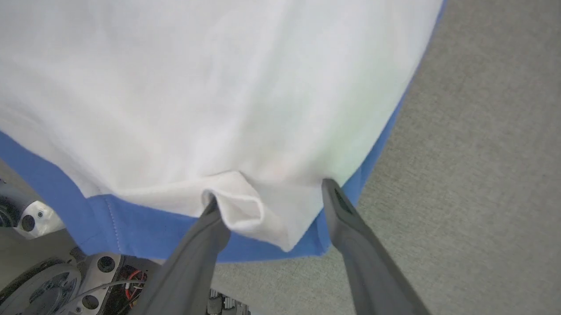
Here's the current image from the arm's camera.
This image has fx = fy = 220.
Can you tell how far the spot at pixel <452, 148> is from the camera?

4.5 inches

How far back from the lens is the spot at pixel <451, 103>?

4.4 inches

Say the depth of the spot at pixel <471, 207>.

4.7 inches

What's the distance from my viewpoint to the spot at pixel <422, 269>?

4.8 inches

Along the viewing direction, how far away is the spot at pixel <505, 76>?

4.4 inches

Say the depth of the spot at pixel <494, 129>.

4.5 inches

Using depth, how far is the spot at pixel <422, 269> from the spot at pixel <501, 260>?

2.0 inches

